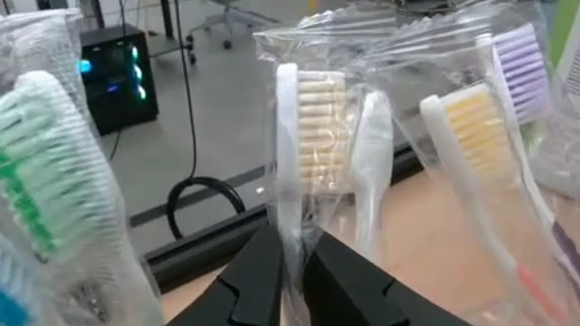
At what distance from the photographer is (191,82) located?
2.69 m

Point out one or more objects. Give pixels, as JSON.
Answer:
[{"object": "wrapped white toothbrush", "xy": [305, 142]}]

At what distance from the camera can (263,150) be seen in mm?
1997

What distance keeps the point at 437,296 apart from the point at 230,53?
120.45 inches

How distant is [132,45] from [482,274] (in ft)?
7.02

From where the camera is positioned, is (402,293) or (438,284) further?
(438,284)

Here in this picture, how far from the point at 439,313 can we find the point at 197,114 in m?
2.34

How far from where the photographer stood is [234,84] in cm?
265.6

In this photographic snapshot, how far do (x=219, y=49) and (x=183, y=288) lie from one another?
315.3 cm

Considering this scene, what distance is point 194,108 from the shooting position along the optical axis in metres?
2.39

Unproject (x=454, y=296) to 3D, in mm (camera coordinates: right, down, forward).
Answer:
(91, 75, 250)

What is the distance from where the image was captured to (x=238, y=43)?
3.33 m

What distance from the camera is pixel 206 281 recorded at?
254 mm

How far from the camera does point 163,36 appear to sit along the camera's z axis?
3.13 m

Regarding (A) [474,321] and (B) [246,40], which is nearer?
(A) [474,321]

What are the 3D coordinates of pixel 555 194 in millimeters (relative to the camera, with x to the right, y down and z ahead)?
(198, 24, 341)

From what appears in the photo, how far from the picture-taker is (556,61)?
0.32 metres

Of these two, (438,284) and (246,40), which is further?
(246,40)
